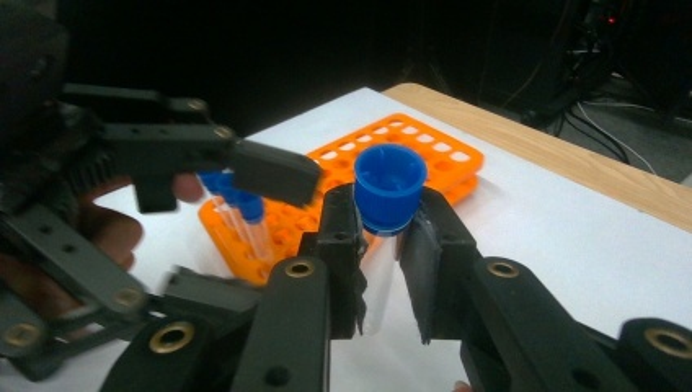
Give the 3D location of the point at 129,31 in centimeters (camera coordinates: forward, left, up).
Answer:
(76.5, 46.8, 35.9)

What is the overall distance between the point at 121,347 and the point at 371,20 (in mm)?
1412

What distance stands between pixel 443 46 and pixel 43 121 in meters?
1.535

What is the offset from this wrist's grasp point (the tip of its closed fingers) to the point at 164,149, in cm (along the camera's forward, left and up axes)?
(3.4, 8.4, 2.8)

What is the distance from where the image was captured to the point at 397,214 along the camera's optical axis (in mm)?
81

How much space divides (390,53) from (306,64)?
1.526 ft

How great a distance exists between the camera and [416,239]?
87mm

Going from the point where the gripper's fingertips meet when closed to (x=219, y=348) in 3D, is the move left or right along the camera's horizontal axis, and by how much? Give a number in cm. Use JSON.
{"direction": "left", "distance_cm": 3.1}

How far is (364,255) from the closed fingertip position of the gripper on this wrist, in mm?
21

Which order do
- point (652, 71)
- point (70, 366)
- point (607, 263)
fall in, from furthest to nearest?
1. point (652, 71)
2. point (607, 263)
3. point (70, 366)

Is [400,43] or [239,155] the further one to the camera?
[400,43]

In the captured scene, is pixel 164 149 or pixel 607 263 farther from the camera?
pixel 607 263

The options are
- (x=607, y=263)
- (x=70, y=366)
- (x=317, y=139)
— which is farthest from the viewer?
(x=317, y=139)

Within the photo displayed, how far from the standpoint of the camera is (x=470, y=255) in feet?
0.249

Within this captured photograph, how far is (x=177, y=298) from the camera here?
9.8cm

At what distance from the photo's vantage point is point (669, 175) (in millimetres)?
1264

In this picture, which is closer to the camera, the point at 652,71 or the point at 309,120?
the point at 309,120

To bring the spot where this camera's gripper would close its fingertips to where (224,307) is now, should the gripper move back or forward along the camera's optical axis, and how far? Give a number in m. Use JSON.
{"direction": "back", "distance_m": 0.018}

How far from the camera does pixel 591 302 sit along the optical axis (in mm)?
260

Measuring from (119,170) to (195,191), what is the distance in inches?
1.24

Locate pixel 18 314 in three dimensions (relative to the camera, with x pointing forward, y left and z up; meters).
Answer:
(0.093, 0.086, -0.031)

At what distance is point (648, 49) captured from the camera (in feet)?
4.736

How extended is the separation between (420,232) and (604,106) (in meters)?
2.018

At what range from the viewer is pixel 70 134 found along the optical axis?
0.135 metres

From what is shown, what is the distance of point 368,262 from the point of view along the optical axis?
9.6 cm

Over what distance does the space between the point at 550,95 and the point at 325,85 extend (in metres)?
0.923

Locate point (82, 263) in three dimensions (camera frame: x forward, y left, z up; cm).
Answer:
(10.6, 7.9, -2.0)
